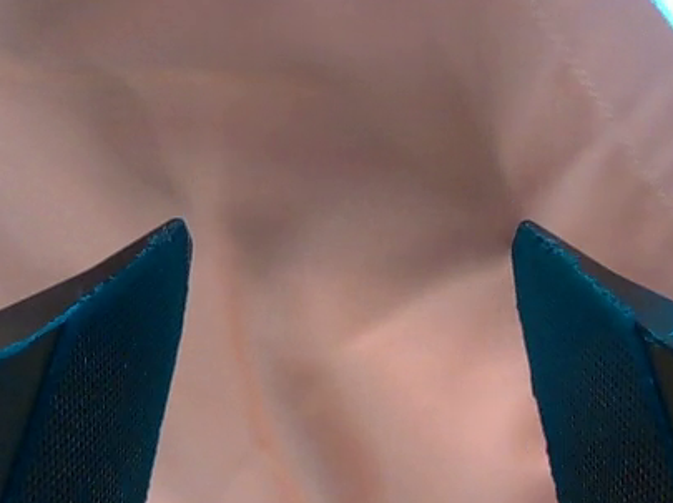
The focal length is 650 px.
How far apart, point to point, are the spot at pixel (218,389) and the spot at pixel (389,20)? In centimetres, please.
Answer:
11.9 centimetres.
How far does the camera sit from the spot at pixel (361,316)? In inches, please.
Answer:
7.2 inches.
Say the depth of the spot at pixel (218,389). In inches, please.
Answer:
7.8 inches.
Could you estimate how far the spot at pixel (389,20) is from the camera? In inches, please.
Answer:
5.8 inches.
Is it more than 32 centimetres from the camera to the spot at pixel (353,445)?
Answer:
Nope.
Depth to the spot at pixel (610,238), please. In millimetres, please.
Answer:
167 millimetres.
